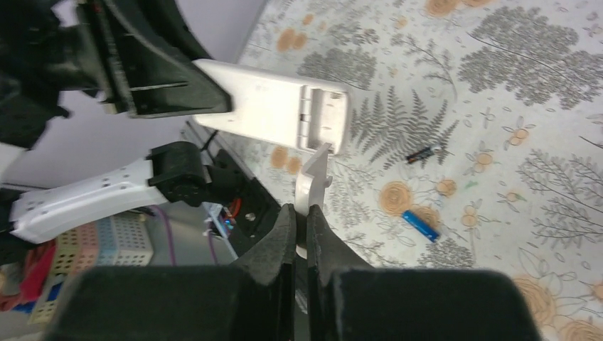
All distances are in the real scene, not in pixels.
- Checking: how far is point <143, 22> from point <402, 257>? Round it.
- 32 cm
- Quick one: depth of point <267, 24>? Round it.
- 60 cm
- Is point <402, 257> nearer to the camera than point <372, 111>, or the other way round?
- point <402, 257>
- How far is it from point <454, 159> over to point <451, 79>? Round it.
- 9 cm
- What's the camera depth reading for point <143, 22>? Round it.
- 22 cm
